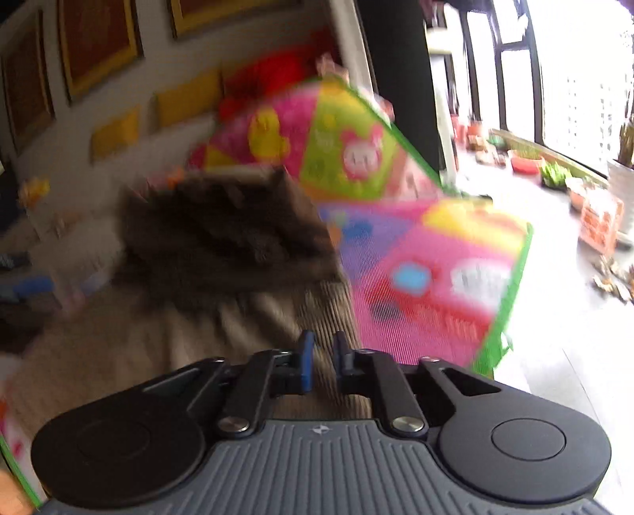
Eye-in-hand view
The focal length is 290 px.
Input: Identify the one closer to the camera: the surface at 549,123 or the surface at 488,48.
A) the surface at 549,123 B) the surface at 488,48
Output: A
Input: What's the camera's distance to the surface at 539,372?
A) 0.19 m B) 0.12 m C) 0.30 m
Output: A
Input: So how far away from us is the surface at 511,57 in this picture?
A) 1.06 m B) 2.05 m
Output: B
